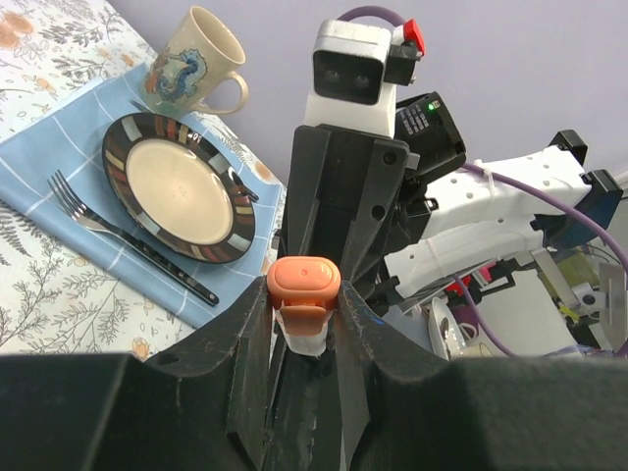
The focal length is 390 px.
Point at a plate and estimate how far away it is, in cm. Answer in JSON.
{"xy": [169, 176], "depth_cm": 49.2}
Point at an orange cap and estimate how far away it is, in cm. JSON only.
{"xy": [304, 284], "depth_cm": 11.8}
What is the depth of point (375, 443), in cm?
6.4
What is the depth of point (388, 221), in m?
0.241
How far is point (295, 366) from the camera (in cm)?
52.0
